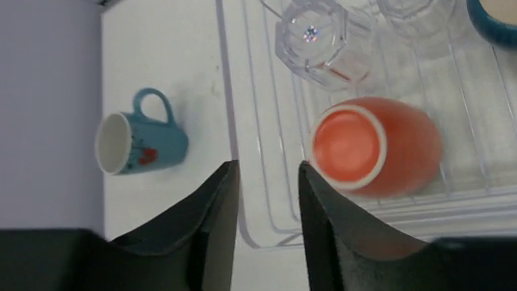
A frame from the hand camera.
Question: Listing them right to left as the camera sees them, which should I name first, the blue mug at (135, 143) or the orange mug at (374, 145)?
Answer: the orange mug

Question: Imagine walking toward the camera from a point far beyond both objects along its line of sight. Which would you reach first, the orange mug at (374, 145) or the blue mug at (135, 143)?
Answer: the blue mug

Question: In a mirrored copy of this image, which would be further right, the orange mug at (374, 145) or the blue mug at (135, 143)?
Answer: the blue mug

